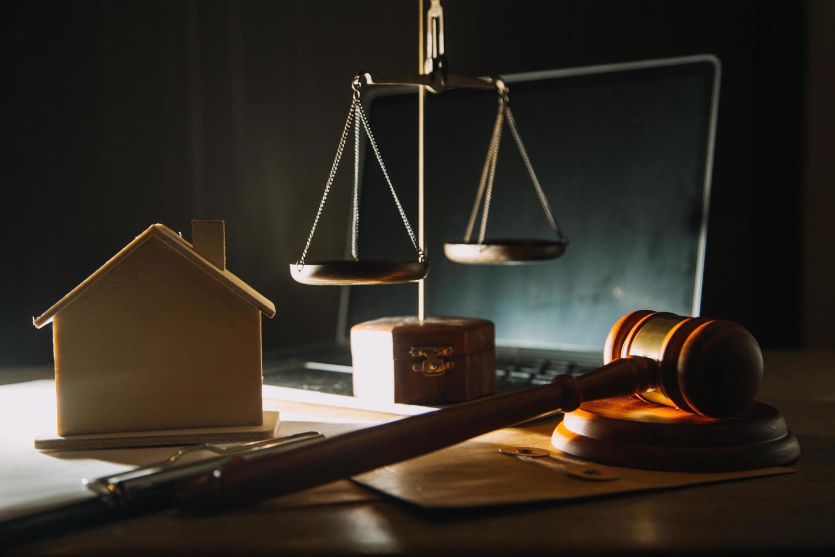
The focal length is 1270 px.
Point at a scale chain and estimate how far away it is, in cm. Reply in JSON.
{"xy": [341, 148], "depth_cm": 66.1}
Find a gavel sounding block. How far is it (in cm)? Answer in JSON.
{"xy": [675, 437], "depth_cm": 52.1}
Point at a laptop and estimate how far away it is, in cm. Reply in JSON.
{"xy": [591, 188], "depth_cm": 84.4}
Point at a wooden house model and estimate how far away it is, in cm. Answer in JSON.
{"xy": [159, 339], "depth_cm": 57.2}
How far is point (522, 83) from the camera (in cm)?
87.9
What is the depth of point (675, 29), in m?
0.859
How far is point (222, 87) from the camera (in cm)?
76.2
